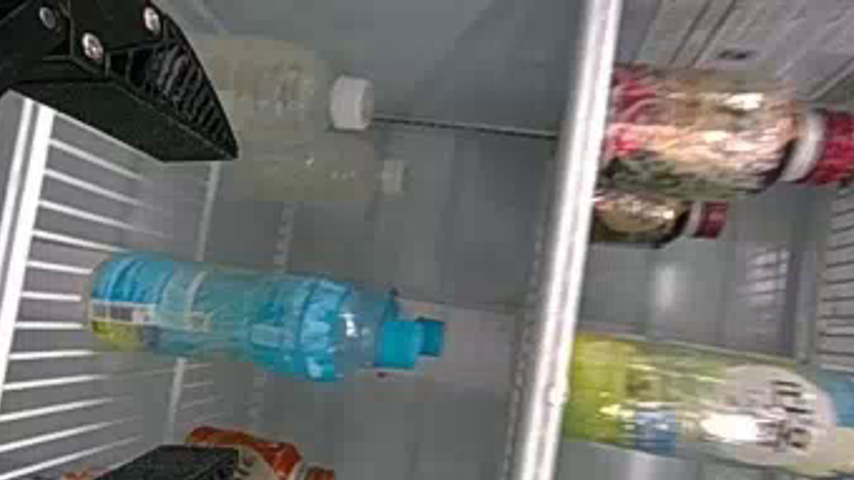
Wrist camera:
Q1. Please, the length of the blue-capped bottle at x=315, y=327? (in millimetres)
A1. 245

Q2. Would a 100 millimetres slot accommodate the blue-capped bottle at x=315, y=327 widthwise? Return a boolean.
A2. true

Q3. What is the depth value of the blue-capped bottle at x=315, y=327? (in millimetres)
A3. 314

